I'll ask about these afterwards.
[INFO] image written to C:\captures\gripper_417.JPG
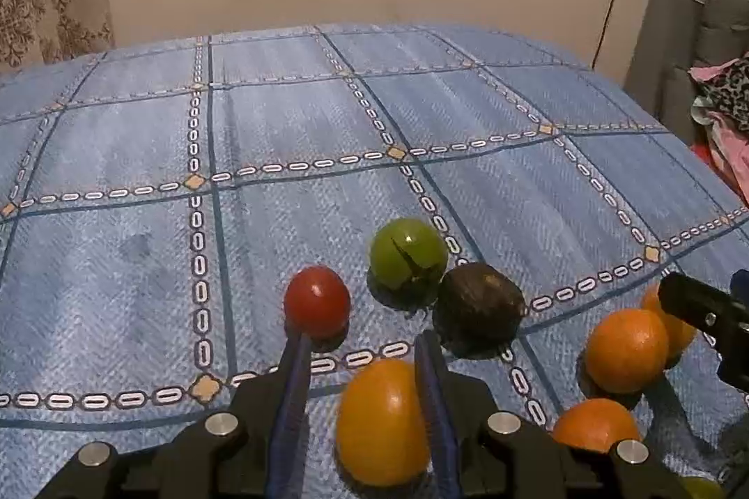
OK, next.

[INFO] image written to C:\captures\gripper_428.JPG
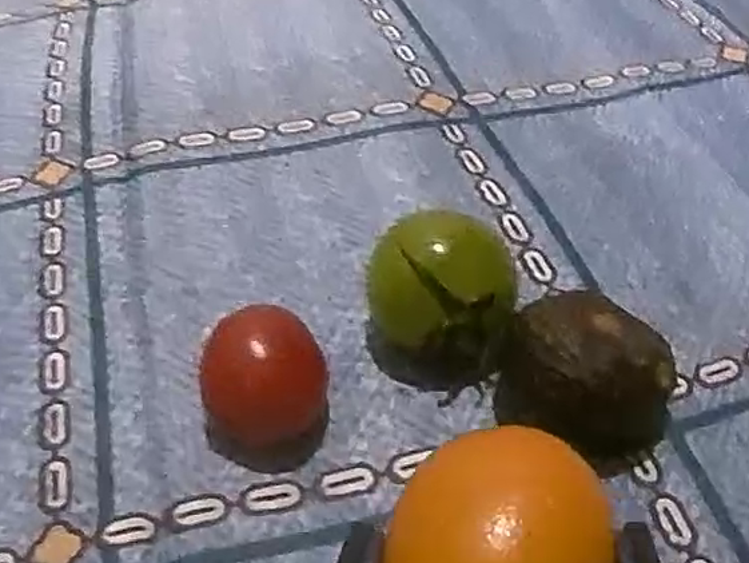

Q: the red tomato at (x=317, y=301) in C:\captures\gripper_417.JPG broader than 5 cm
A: No
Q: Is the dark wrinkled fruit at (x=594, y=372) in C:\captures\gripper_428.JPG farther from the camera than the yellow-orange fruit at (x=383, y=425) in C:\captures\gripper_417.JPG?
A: Yes
